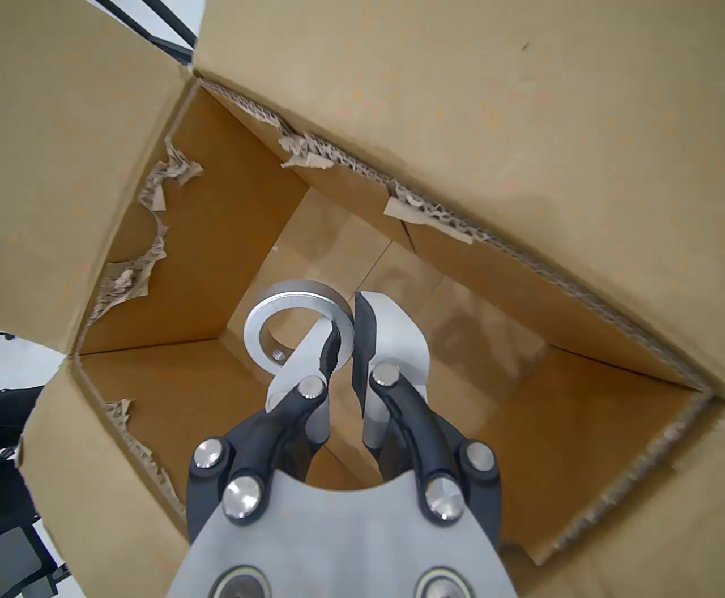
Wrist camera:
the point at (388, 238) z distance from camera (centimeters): 27
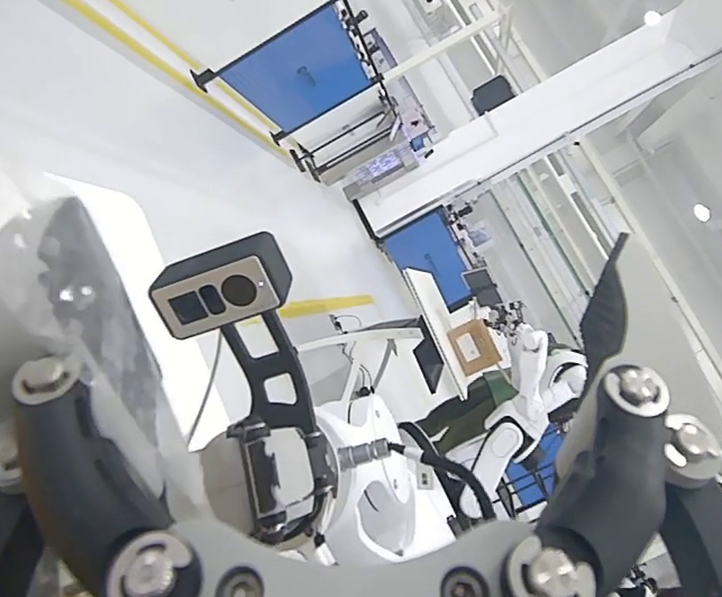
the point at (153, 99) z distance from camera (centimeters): 263
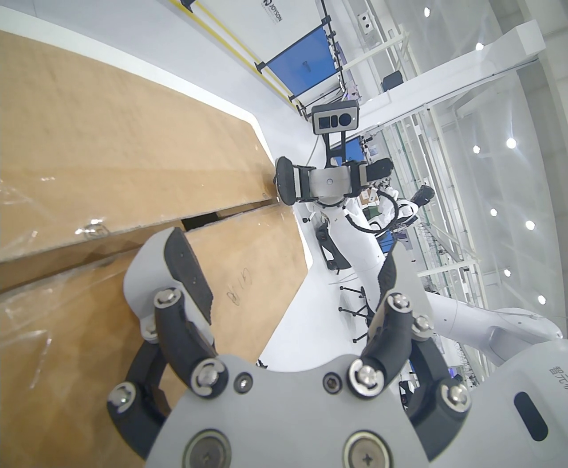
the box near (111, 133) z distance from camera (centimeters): 12
